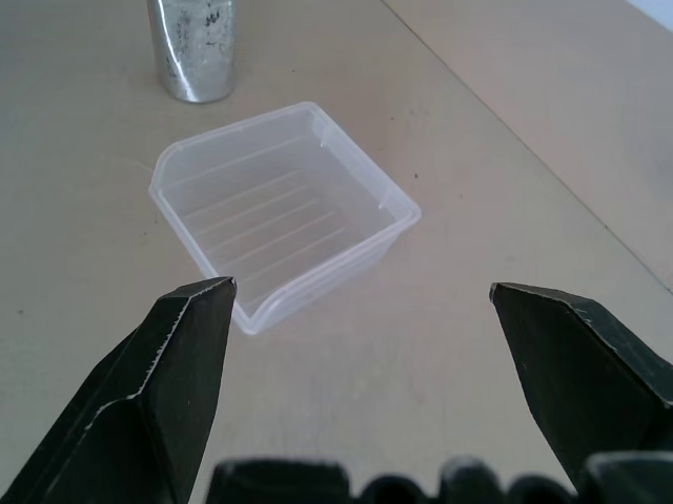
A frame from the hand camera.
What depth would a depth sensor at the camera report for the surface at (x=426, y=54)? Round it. Maybe 42 centimeters.
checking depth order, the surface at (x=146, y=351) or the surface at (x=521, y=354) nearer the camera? The surface at (x=146, y=351) is the nearer one.
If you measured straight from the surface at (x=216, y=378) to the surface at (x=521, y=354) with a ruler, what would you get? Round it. Approximately 7 centimeters.
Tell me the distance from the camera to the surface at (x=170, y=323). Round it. 7 centimeters.
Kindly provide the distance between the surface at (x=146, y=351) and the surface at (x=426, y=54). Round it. Around 43 centimeters.
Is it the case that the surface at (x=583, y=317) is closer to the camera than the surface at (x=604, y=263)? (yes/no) yes
